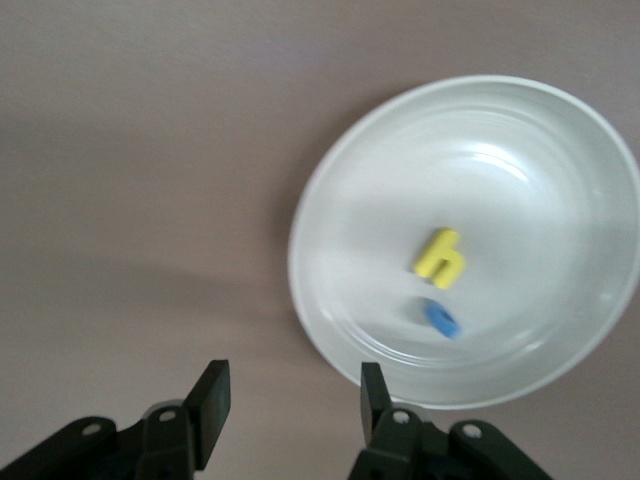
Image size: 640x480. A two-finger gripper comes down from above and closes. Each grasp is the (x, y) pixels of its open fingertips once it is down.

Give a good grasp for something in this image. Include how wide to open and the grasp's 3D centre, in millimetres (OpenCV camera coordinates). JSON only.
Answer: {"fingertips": [[424, 338], [460, 304]], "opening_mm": 33, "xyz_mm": [78, 52, 250]}

